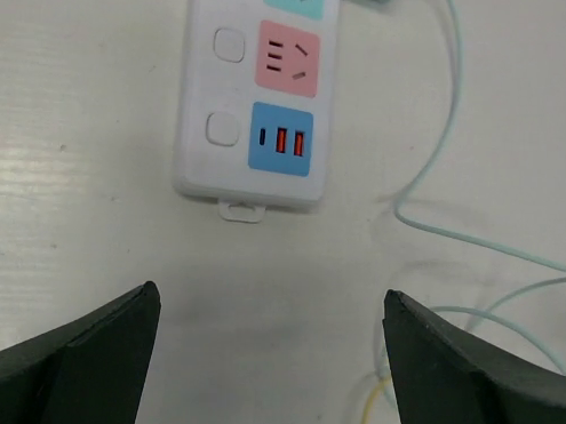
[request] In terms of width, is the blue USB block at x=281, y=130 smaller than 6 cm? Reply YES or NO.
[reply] YES
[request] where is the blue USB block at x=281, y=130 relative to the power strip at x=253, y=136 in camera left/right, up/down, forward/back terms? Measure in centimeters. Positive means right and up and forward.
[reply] 1.4, 0.5, 0.9
